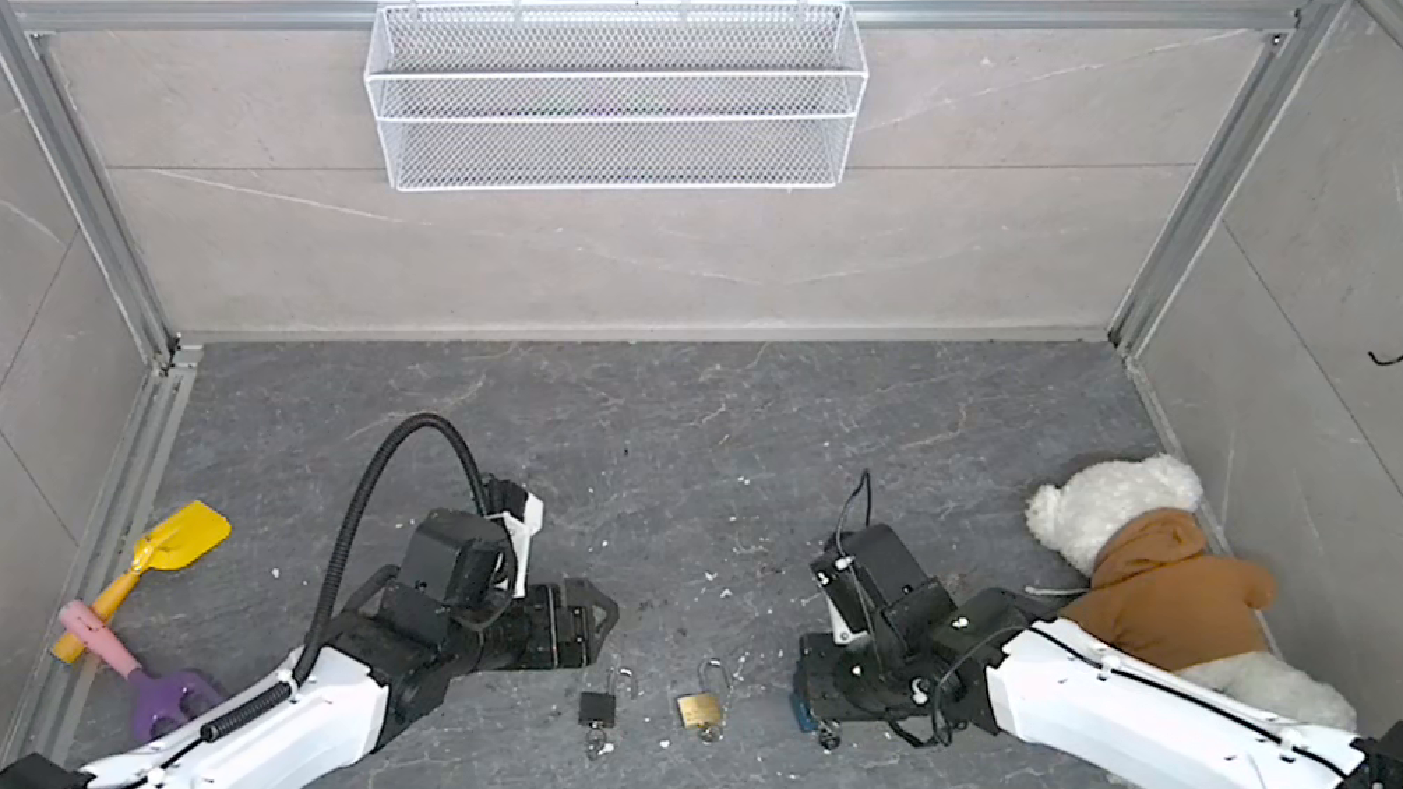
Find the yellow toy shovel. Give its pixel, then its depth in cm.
(198, 527), 105.5 cm
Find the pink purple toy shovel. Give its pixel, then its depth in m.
(148, 693), 0.940 m
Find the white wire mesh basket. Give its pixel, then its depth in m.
(454, 112), 0.956 m
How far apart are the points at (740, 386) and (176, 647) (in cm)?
66.3
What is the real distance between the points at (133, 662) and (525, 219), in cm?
60.7
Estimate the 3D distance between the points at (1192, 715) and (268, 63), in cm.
92.9
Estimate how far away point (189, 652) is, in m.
0.97
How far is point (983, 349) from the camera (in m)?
1.23
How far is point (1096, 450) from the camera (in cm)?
113.5
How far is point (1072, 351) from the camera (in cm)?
123.9
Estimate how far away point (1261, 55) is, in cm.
98.9
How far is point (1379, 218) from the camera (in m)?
0.87
